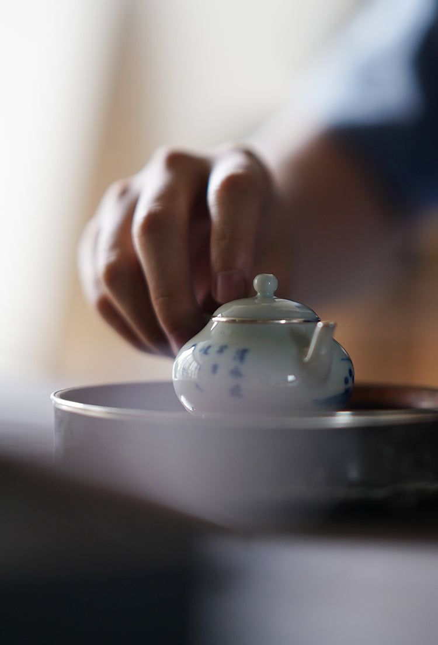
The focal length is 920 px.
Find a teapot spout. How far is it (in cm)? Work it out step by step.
Location: (320, 352)
Edge pixels: (315, 382), (325, 322)
Size in pixels = √((325 - 315)² + (382 - 322)²) = 61 px
True size ≈ 2.5 cm
Depth = focal length · true size / size in pixels = 920 · 2.5 / 61 = 37.7 cm
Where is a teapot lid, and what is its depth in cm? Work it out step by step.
Location: (264, 305)
Edge pixels: (219, 307), (313, 311)
Size in pixels = √((313 - 219)² + (311 - 307)²) = 94 px
True size ≈ 4.0 cm
Depth = focal length · true size / size in pixels = 920 · 4.0 / 94 = 39.1 cm
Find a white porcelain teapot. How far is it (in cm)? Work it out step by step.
Location: (263, 360)
Edge pixels: (174, 364), (348, 356)
Size in pixels = √((348 - 174)² + (364 - 356)²) = 174 px
True size ≈ 7.2 cm
Depth = focal length · true size / size in pixels = 920 · 7.2 / 174 = 38.1 cm
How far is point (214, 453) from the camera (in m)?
0.328
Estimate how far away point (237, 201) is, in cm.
50.8
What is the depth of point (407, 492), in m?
0.337
